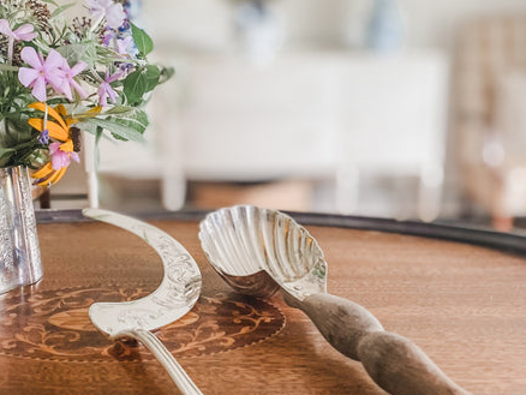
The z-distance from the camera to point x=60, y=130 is 0.681 m.
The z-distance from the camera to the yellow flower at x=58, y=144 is 0.688 m.
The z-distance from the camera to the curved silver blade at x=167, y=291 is 0.707 m.
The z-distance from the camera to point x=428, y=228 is 0.933 m.
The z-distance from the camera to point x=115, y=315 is 0.658 m.
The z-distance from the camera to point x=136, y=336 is 0.630 m.
